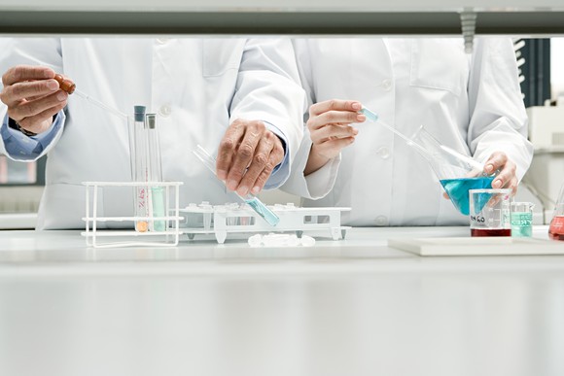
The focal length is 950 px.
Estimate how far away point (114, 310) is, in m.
0.839
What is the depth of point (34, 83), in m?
1.289
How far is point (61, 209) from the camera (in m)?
1.816
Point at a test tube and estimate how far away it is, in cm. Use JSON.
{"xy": [141, 169], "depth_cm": 133.0}
